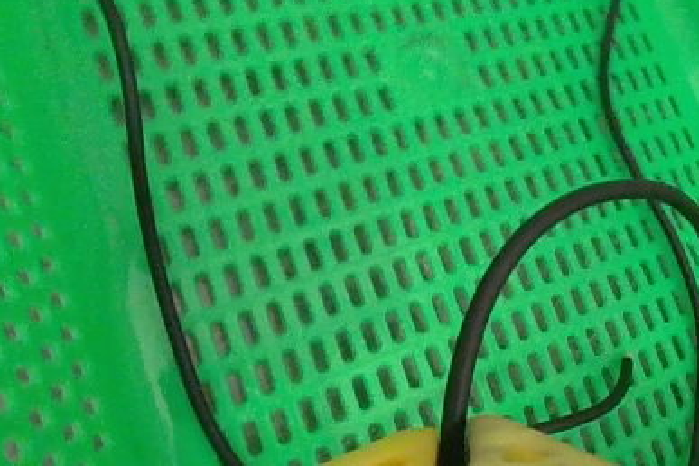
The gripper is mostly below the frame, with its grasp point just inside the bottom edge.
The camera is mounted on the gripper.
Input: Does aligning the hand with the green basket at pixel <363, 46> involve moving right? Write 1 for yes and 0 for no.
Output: 0
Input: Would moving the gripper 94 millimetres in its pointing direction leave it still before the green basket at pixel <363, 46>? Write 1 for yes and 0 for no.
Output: 1
